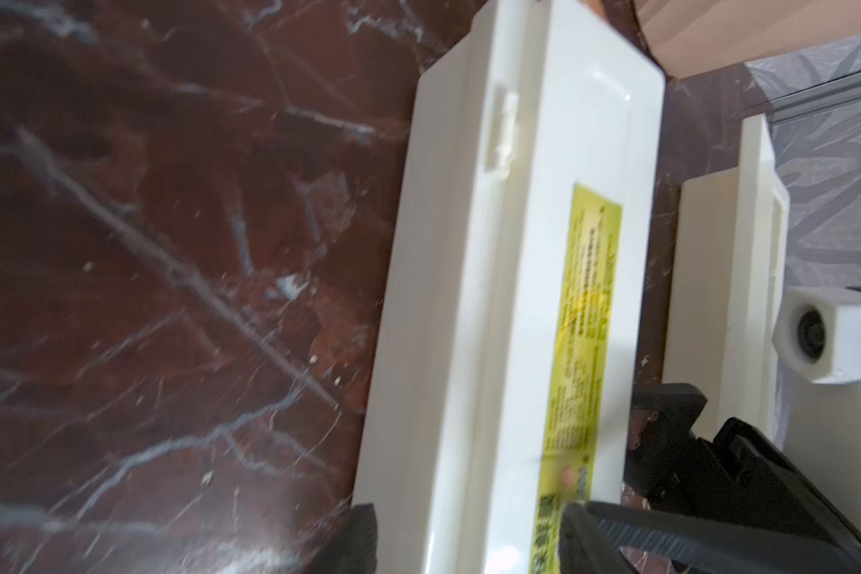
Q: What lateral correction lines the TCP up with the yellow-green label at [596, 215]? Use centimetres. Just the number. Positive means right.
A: 5.4
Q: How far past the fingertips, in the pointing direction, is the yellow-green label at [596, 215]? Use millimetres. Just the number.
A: 97
